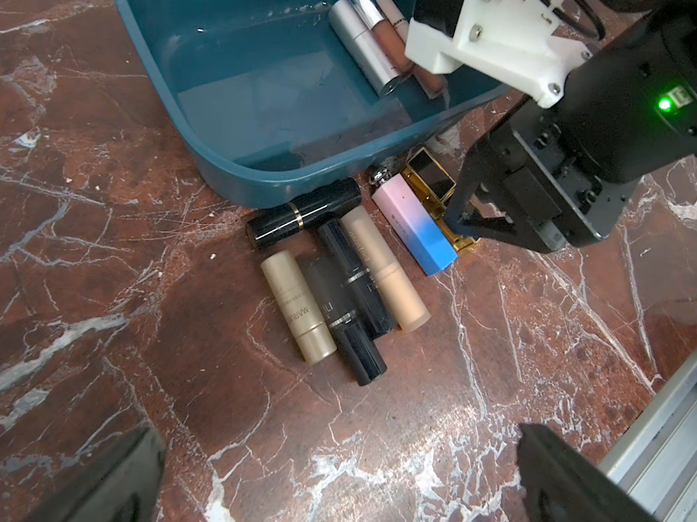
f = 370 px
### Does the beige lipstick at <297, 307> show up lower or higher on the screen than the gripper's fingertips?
higher

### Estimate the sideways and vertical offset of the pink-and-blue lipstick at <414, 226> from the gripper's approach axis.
5.4 cm right and 2.1 cm down

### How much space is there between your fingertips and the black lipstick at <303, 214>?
approximately 15.4 cm

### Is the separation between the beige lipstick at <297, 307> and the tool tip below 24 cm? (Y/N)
Y

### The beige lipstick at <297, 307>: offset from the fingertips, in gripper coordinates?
2.3 cm left, 4.5 cm down and 11.3 cm forward

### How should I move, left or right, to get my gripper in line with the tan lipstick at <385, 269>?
right

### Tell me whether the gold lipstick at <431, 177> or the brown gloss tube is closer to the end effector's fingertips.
the gold lipstick

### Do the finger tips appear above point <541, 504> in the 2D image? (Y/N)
Y

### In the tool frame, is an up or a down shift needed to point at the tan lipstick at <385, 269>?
down

